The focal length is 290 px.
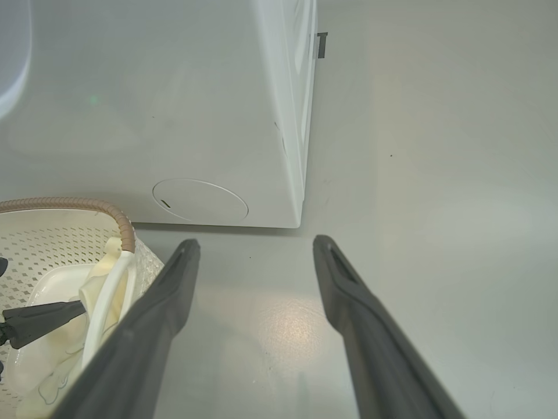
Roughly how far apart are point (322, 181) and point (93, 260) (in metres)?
0.347

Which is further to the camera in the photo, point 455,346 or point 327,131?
point 327,131

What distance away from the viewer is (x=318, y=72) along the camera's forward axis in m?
0.504

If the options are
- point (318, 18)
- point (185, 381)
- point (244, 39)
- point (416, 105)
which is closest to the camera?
point (244, 39)

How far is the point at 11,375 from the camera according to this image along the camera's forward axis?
0.339m

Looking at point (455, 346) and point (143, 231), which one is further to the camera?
point (143, 231)

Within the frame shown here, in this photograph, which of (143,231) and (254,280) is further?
(143,231)

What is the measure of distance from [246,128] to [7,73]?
0.191 metres

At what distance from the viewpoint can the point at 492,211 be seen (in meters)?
0.346

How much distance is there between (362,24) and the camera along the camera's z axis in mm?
544

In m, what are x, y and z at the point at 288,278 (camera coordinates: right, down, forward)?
(0.010, 0.081, 0.342)

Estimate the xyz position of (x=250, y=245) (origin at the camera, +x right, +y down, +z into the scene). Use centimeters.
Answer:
(-3.8, 4.7, 37.0)

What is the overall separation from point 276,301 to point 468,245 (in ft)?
0.730

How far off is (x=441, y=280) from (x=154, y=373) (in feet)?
1.052

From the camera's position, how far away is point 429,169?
0.386 m

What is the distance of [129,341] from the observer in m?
0.064

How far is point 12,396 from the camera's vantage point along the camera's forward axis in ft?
1.040

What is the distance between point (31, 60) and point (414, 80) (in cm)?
49.0

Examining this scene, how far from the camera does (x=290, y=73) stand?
199mm

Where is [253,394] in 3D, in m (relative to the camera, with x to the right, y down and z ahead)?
(-0.026, 0.191, 0.292)

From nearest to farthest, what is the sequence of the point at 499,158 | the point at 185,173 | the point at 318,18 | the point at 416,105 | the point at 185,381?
the point at 185,173 → the point at 185,381 → the point at 499,158 → the point at 416,105 → the point at 318,18

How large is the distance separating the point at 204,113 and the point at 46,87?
0.112 metres

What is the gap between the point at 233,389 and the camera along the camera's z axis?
0.298 m
